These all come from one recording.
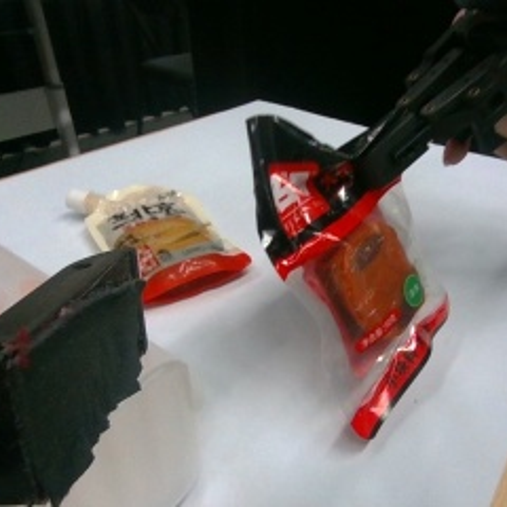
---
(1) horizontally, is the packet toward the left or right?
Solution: Right
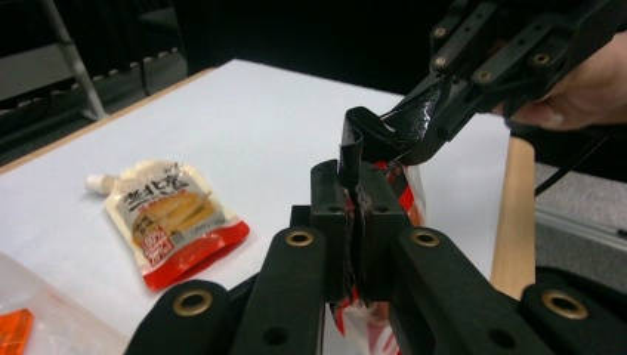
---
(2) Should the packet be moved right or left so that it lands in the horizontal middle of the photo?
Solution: Right
